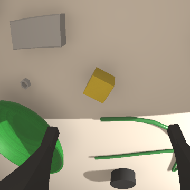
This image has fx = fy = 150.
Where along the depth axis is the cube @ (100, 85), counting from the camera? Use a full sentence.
The estimated depth of the cube @ (100, 85) from the camera is 14.7 cm.

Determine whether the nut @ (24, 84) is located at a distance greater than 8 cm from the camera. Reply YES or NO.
YES

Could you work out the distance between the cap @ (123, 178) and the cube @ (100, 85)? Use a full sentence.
The segment joining the cap @ (123, 178) and the cube @ (100, 85) has a length of 20.1 cm.

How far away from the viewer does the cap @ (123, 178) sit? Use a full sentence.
Seen from the camera, the cap @ (123, 178) lies at a depth of 24.4 cm.

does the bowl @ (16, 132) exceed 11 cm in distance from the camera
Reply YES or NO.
YES

